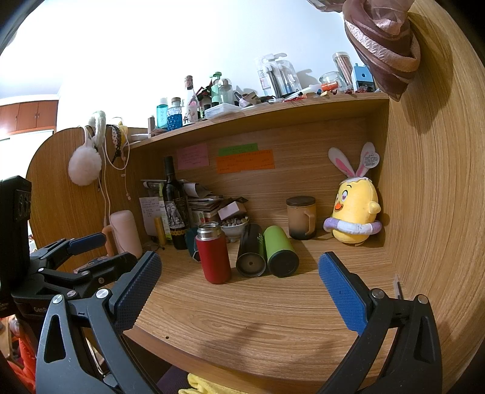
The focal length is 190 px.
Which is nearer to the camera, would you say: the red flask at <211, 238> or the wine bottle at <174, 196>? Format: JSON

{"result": "red flask"}

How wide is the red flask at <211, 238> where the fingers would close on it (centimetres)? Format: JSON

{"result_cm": 5.6}

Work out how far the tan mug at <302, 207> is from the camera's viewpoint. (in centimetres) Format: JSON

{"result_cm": 49.2}

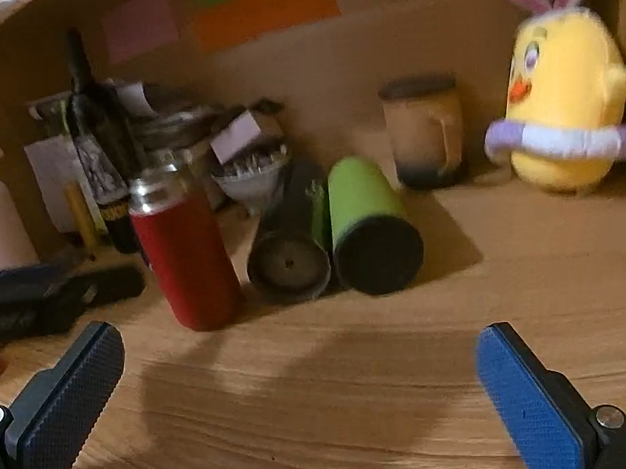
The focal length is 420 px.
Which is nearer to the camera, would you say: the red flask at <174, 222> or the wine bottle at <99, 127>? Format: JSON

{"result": "red flask"}

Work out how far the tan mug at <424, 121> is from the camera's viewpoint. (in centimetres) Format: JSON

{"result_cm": 40.8}

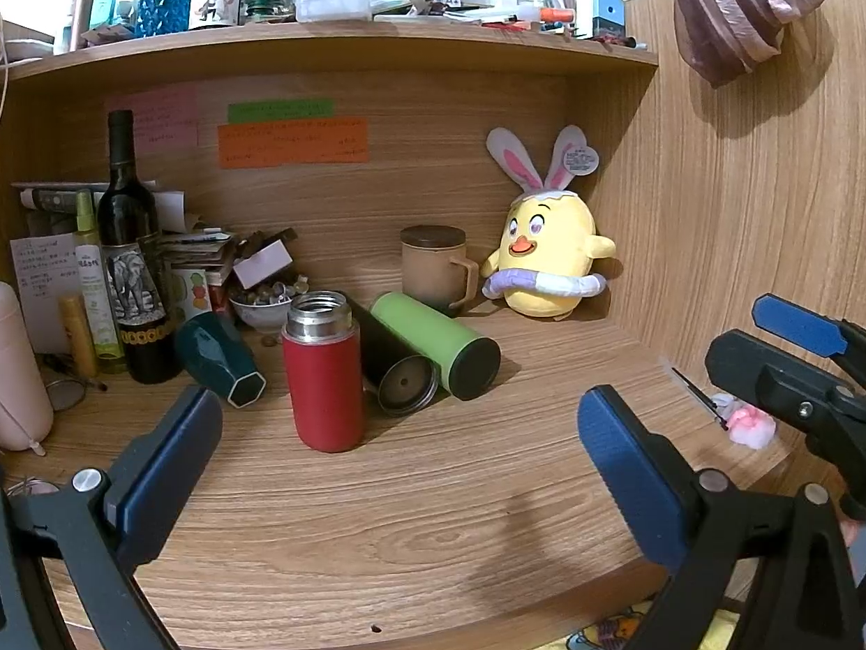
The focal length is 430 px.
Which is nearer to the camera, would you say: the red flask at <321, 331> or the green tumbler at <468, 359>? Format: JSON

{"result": "red flask"}

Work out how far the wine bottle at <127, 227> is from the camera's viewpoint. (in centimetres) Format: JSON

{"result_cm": 36.1}

